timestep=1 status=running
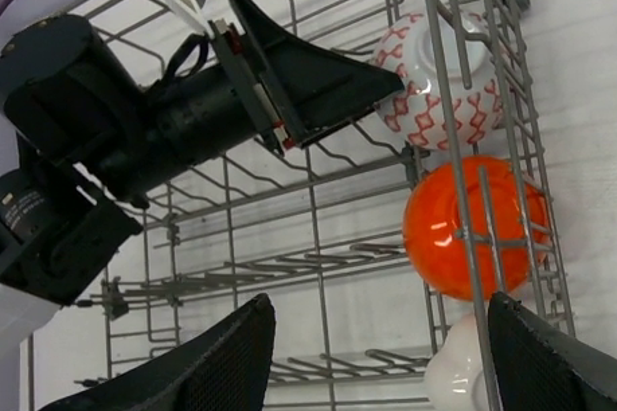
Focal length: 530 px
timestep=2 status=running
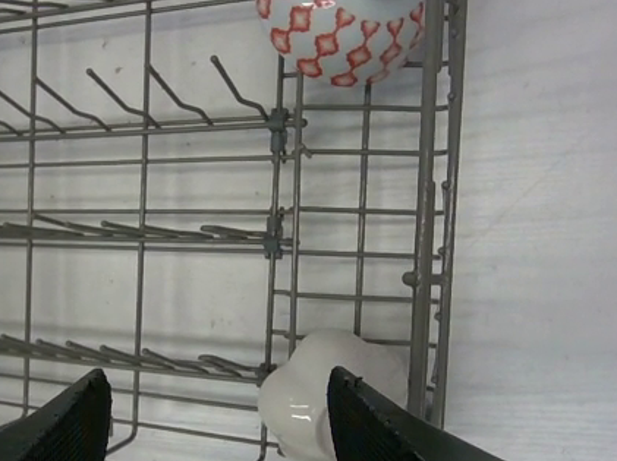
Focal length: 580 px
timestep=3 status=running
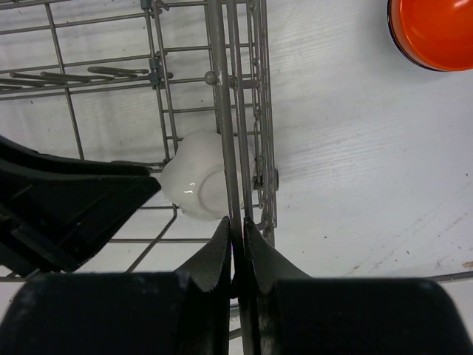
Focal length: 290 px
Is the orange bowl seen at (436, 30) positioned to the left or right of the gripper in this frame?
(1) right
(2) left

(1) right

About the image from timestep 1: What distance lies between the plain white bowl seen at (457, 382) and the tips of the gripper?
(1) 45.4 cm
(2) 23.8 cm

(2) 23.8 cm

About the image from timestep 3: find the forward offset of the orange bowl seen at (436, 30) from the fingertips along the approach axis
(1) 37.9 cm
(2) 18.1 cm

(2) 18.1 cm

